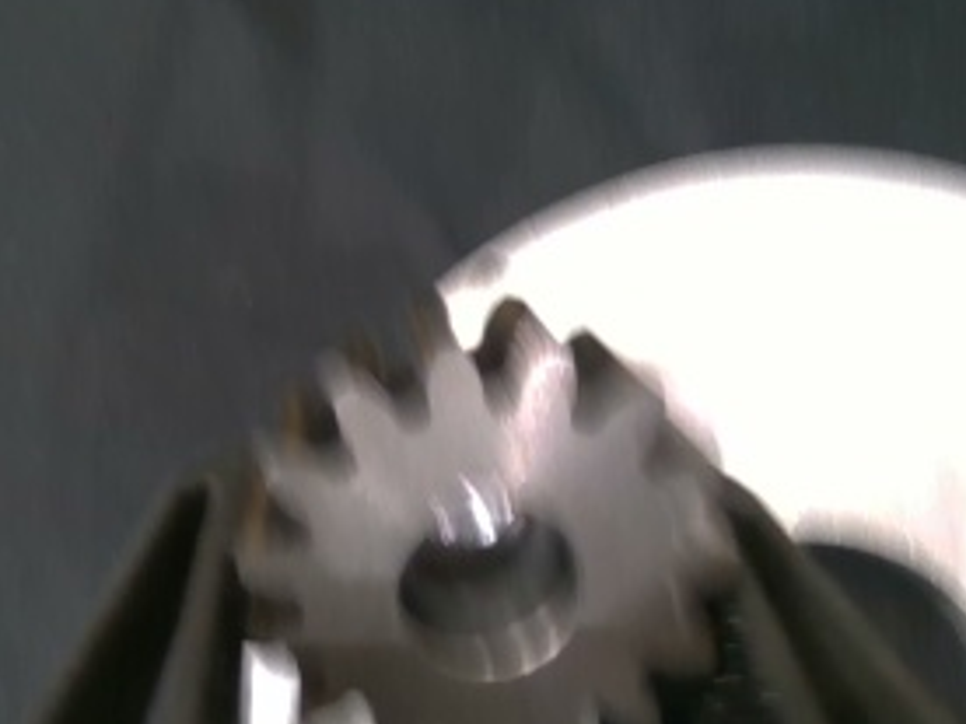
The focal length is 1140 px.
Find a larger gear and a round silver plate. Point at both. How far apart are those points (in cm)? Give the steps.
Larger gear: pixel (516, 641), depth ~ 10.3 cm
Round silver plate: pixel (890, 327), depth ~ 14.6 cm
Offset in the image plane ~ 6.5 cm
Depth offset = 14.6 - 10.3 = 4.3 cm
Total distance = sqrt(offset in the image plane**2 + depth offset**2) = sqrt(6.5**2 + 4.3**2) = 7.8 cm
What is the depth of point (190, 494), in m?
0.107
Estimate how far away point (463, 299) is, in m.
0.149
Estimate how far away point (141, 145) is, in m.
0.151
